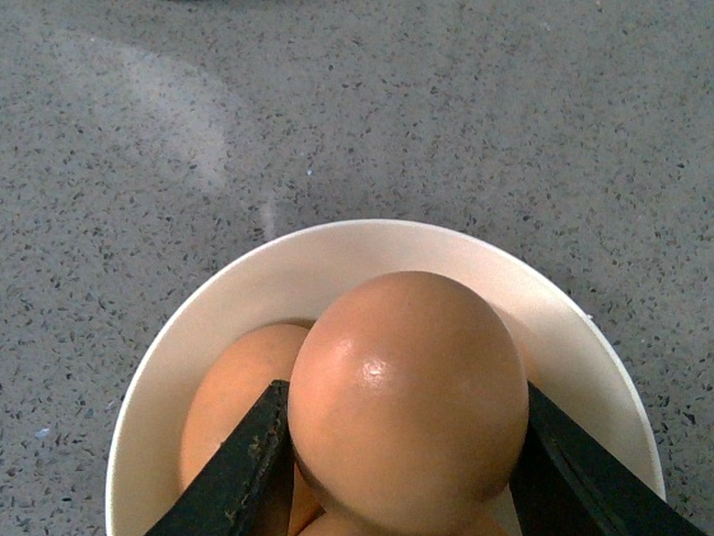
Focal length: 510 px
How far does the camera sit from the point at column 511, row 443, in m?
0.078

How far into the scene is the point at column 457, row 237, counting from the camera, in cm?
13.1

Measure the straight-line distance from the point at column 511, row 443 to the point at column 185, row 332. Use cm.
8.1

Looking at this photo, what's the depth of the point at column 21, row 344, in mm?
170

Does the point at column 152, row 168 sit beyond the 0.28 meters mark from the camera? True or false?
False.

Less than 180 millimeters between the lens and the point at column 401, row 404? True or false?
True.

